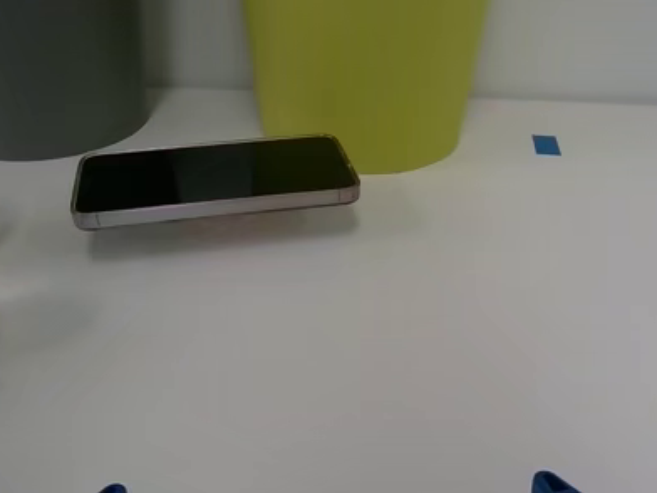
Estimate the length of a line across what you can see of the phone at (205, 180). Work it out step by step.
Physical span ≈ 16.0 cm
Edges: (73, 194), (350, 166)
Span in pixels = √((350 - 73)² + (194 - 166)²) = 278 px
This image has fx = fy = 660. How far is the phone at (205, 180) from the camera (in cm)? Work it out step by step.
Distance = focal length × physical span / span in pixels = 660 × 16.0 / 278 = 38.0 cm
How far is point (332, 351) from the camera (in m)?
0.320
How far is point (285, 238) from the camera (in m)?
0.402
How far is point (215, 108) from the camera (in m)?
0.584
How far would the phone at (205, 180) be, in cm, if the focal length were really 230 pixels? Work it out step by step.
Distance = focal length × physical span / span in pixels = 230 × 16.0 / 278 = 13.2 cm
